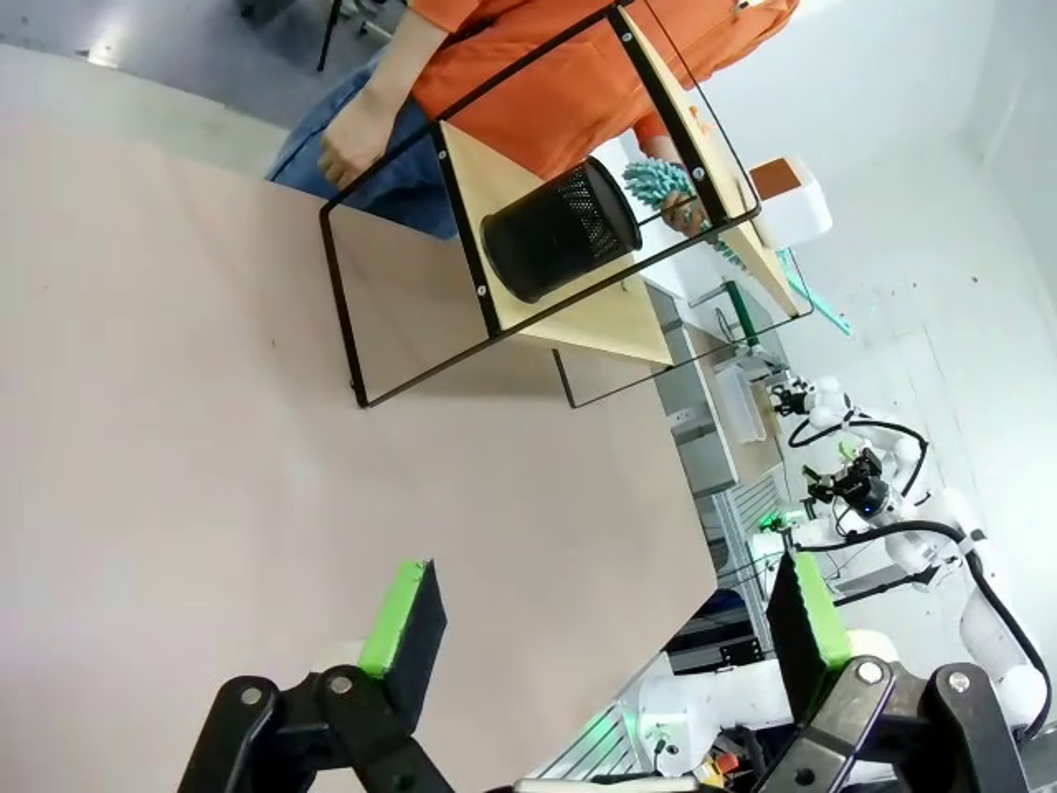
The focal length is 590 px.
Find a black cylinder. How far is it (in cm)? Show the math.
Pixel: (573, 223)
Edges: (496, 271), (623, 197)
Size in the image = sqrt((623 - 496)**2 + (271 - 197)**2) = 147 px
Real size ~ 11.0 cm
Depth = focal length * real size / size in the image = 590 * 11.0 / 147 = 44.1 cm
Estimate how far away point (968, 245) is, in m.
2.535
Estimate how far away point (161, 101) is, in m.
1.034
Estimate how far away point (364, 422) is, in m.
0.549
